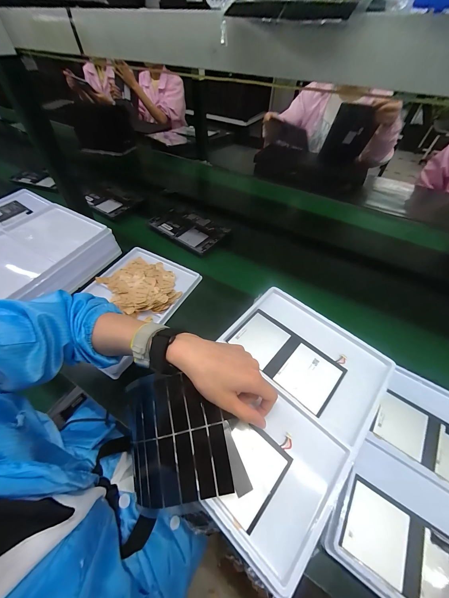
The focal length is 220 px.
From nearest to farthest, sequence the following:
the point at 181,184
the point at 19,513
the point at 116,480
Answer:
the point at 19,513
the point at 116,480
the point at 181,184

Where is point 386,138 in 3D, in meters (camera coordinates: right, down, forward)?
(0.623, -0.620, 0.872)

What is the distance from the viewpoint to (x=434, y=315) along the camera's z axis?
0.622m

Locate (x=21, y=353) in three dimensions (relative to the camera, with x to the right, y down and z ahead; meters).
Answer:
(-0.257, 0.069, 0.278)

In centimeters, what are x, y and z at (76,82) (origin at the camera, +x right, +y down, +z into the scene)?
(-126.1, -184.0, 190.2)

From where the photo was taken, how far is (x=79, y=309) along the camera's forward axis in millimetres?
331

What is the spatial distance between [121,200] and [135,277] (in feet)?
1.511

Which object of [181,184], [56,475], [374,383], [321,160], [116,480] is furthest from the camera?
[181,184]

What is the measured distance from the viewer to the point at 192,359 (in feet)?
0.865

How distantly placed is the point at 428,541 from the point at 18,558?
0.478 m

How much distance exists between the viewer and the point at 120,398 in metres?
0.451

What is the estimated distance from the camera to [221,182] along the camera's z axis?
3.466ft

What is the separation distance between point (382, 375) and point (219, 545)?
0.771m

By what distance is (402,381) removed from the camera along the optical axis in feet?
1.386

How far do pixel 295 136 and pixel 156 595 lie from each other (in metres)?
1.542

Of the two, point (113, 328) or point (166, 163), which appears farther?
point (166, 163)

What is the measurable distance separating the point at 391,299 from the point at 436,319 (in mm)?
116

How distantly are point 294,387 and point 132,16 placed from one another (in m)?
0.613

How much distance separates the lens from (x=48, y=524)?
18.5 cm

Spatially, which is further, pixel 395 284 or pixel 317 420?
pixel 395 284

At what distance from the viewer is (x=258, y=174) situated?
1.095 metres

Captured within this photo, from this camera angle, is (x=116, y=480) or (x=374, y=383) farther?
(x=116, y=480)

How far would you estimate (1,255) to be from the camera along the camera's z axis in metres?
0.805
